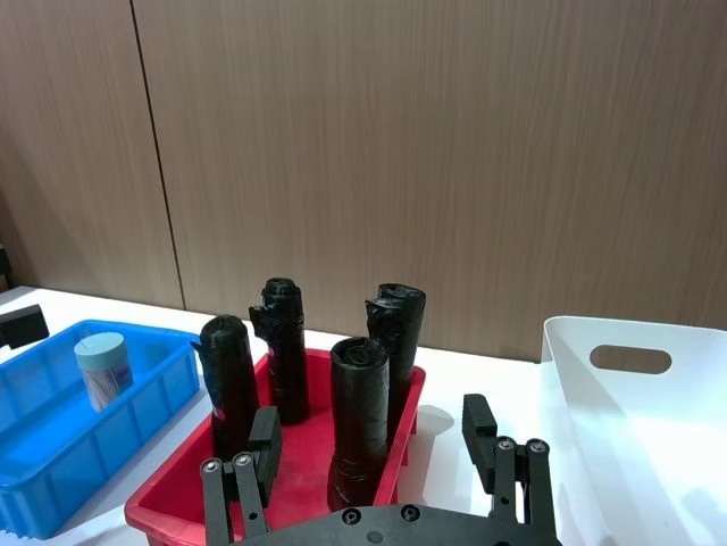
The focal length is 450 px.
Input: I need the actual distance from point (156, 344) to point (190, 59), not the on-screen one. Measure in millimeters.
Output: Roughly 383 millimeters in a straight line.
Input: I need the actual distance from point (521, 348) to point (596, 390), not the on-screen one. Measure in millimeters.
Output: Roughly 126 millimeters in a straight line.
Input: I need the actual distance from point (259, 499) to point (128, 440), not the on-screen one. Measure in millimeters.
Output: Roughly 386 millimeters in a straight line.
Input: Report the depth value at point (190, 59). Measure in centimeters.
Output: I'd estimate 60.4 centimeters.
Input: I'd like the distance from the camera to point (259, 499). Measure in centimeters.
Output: Approximately 12.5 centimeters.
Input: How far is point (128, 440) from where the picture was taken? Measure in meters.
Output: Estimated at 0.438 meters.
